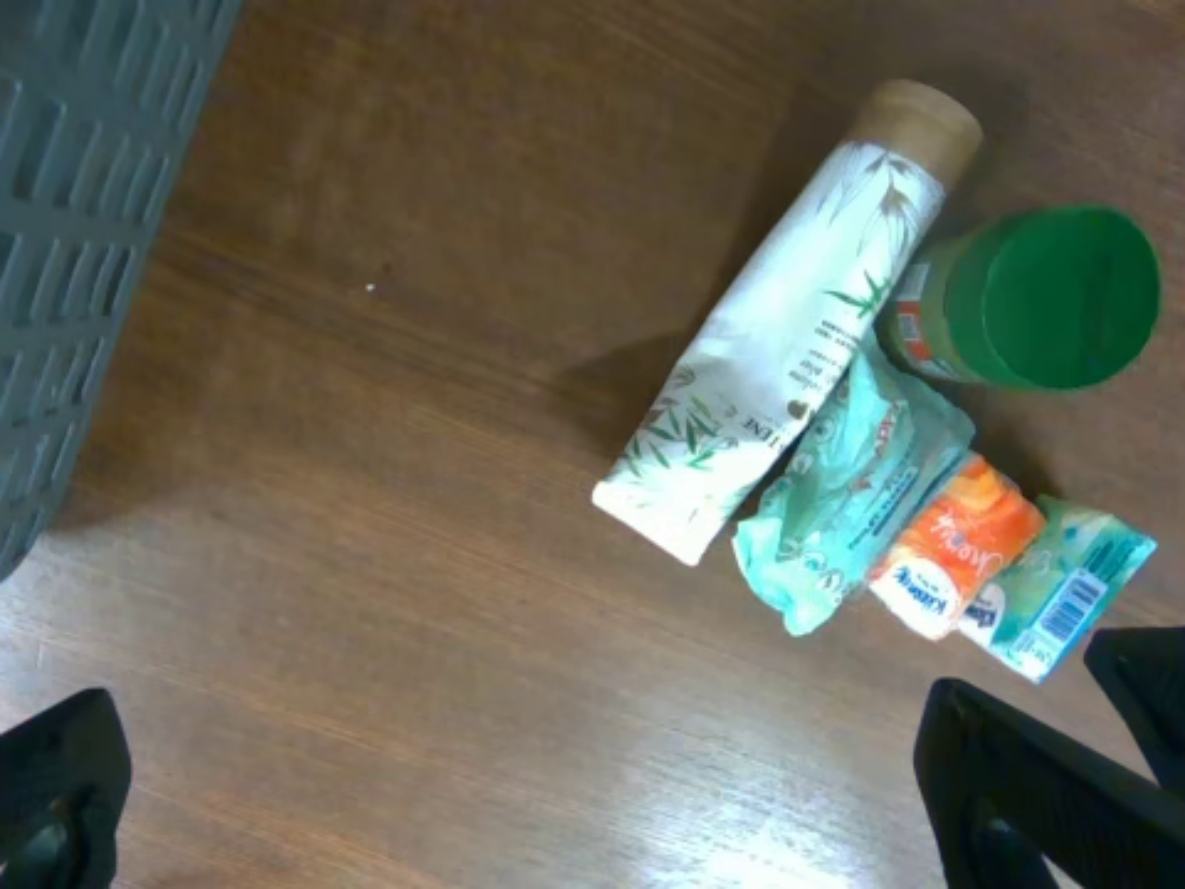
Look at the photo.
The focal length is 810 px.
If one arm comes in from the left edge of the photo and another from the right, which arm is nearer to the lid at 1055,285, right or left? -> right
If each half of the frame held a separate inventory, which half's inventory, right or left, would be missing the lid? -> left
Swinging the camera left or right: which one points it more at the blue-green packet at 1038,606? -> right
